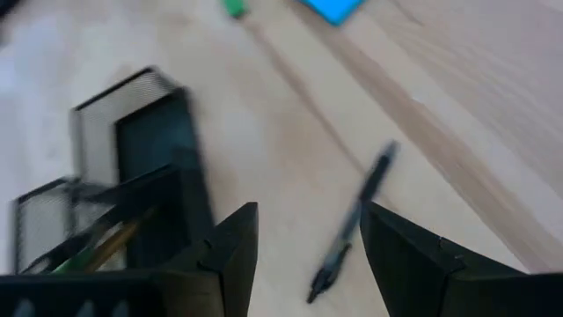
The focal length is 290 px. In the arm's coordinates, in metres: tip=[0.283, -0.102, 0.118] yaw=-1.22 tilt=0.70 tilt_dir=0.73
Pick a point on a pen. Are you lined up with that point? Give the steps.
Pen: pixel (353, 224)
Spot straight below the gripper: (345, 228)
Gap right in the image ≈ 0.007 m
Gap up in the image ≈ 0.004 m
Image right, in the arm's axes = (cos(yaw), sin(yaw)) = (cos(-1.22), sin(-1.22)) = (0.344, -0.939)
Image up, in the arm's axes = (-sin(yaw), cos(yaw)) = (0.939, 0.344)
Move = gap right · image right + gap up · image up = 0.007 · (0.344, -0.939) + 0.004 · (0.939, 0.344) = (0.006, -0.005) m
Target = tip + move = (0.283, -0.102) + (0.006, -0.005) = (0.289, -0.107) m
Length of the move = √(0.006² + (-0.005)²) = 0.008 m
Lined up (within 0.02 m)? 0.008 < 0.02, so yes
